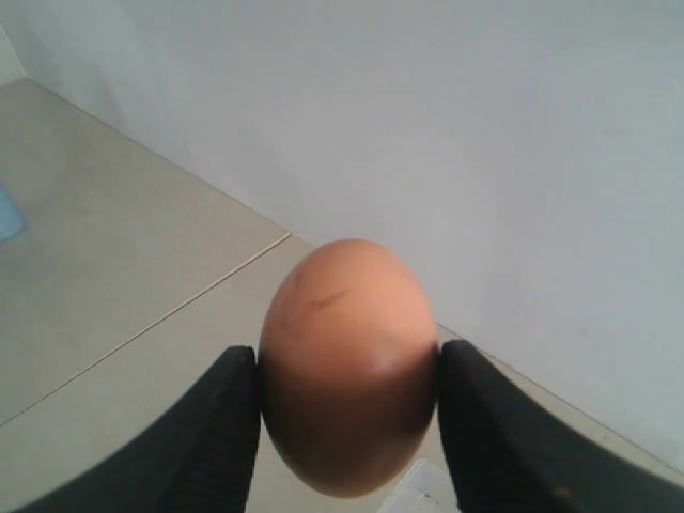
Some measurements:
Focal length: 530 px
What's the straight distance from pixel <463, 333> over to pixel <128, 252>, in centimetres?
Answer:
Straight line: 59.9 centimeters.
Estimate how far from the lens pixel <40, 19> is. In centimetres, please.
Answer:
The depth is 122.2 centimeters.
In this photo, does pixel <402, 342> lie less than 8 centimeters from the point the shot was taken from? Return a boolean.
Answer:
false
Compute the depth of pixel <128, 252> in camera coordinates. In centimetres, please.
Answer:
It's 94.1 centimeters away.
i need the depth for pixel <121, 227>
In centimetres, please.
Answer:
Maybe 100.4 centimeters.
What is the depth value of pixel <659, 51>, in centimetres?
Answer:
Around 33.4 centimeters.
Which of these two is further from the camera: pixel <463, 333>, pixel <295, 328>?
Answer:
Pixel <463, 333>, I'd say.
